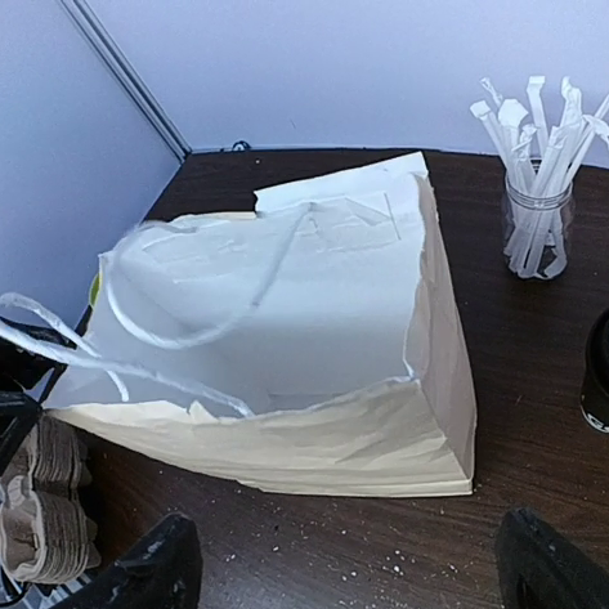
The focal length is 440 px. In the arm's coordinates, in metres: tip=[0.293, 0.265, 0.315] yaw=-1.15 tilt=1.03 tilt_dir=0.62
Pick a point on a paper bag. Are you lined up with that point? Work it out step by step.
Paper bag: pixel (281, 348)
Where the gripper would land if lowered vertically: (456, 551)
Offset right in the picture ≈ -0.114 m
Offset up in the picture ≈ 0.165 m
Picture right, in the arm's axes = (cos(yaw), sin(yaw)) = (cos(-1.15), sin(-1.15)) = (0.408, -0.913)
Picture up, in the arm's axes = (-sin(yaw), cos(yaw)) = (0.913, 0.408)
Move = offset right · picture right + offset up · picture up = -0.114 · (0.408, -0.913) + 0.165 · (0.913, 0.408) = (0.104, 0.171) m
Target = tip + move = (0.293, 0.265) + (0.104, 0.171) = (0.397, 0.436) m
Distance to move = √(0.104² + 0.171²) = 0.200 m
Lined up (within 0.02 m)? 0.200 ≥ 0.02, so no
